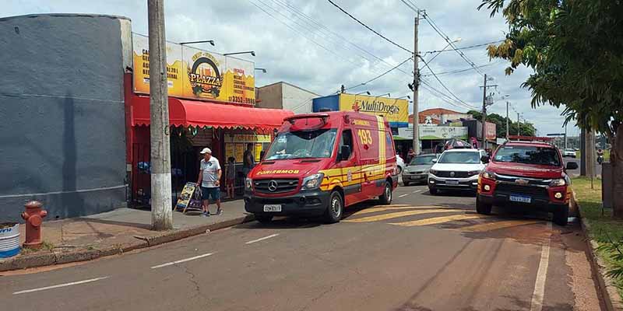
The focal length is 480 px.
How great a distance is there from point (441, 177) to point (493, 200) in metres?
5.29

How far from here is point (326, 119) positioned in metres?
11.5

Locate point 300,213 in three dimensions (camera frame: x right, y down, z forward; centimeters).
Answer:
(-22, 123, 1012)

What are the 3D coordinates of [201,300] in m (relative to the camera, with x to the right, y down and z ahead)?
(-1.26, 1.66, 5.46)

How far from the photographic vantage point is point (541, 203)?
1046 centimetres

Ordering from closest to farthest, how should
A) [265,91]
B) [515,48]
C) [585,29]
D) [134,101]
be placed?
[585,29], [134,101], [515,48], [265,91]

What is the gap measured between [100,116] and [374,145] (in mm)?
7309

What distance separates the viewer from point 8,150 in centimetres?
1054

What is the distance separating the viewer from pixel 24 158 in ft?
35.2

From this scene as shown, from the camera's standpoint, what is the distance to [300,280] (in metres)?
6.23

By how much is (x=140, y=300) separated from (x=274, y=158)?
19.9 feet

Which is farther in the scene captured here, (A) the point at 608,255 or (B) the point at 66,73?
(B) the point at 66,73

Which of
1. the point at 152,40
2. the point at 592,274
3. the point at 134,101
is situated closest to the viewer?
the point at 592,274

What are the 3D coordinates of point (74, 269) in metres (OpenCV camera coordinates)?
(-3.73, 1.79, 7.50)

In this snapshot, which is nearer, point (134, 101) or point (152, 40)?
point (152, 40)

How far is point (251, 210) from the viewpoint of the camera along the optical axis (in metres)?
10.5

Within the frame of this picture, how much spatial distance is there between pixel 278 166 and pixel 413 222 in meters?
3.25

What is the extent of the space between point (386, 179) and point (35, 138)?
9120mm

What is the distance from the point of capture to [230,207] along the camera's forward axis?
13.4 m

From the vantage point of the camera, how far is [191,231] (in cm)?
1016

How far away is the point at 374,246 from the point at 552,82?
4228 millimetres

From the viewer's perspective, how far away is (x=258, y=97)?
89.5 ft

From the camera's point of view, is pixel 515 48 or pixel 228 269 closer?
pixel 228 269
